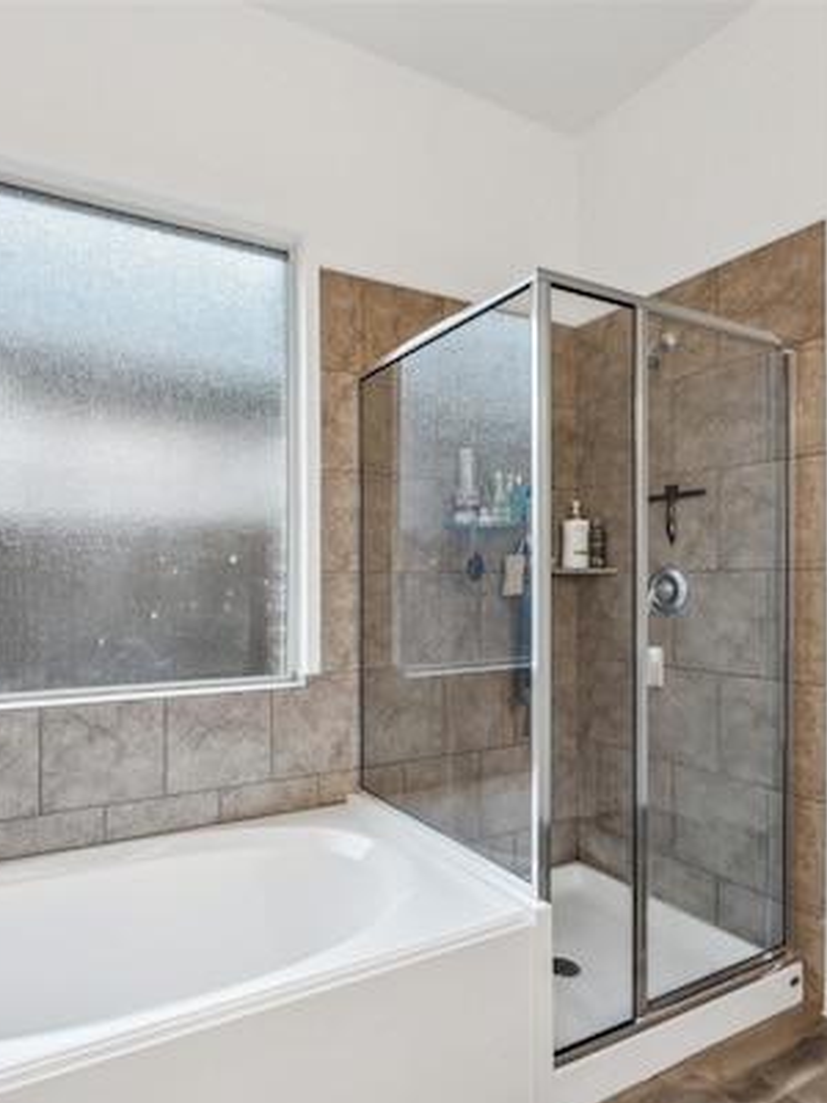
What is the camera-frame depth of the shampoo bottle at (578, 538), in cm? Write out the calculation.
Opposite edges: (576, 499), (575, 569)
Physical size parallel to the image plane: about 18.1 cm
Size in pixels = sqrt((576 - 575)^2 + (569 - 499)^2) = 70 px
Focal length: about 700 px
Depth = focal length * physical size / size in pixels = 700 * 18.1 / 70 = 181.0 cm
